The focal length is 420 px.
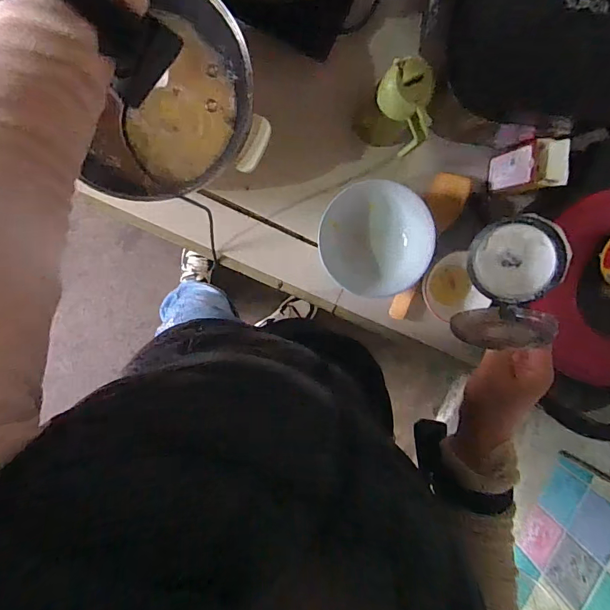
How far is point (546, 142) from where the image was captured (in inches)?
22.24

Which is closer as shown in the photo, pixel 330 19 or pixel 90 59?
pixel 90 59

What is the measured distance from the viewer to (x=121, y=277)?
129.0cm

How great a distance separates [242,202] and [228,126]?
0.12m

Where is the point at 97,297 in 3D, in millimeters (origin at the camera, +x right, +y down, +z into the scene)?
(-633, -22, 1270)

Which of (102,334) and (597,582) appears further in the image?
(102,334)

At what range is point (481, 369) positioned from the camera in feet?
1.31

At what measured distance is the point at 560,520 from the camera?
32.20 inches

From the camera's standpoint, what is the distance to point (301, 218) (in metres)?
0.67

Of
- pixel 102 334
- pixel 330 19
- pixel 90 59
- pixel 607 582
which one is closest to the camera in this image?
pixel 90 59

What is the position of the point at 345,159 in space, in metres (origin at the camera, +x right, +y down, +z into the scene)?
(0.066, -0.234, 0.670)

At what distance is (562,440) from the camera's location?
0.89 m

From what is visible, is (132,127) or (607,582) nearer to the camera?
(132,127)

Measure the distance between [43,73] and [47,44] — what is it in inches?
0.70

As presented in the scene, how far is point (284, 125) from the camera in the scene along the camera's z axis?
655 mm

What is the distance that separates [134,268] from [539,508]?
1231mm

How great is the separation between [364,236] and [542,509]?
0.69 m

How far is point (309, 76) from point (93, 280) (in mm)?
940

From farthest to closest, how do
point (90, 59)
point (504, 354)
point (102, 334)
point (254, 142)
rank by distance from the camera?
point (102, 334) > point (254, 142) > point (504, 354) > point (90, 59)

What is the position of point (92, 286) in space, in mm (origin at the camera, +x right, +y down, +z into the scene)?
(-640, -56, 1257)

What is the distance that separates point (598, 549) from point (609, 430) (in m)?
0.24

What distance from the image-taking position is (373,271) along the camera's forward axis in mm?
669

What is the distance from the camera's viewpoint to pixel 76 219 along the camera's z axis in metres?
1.19
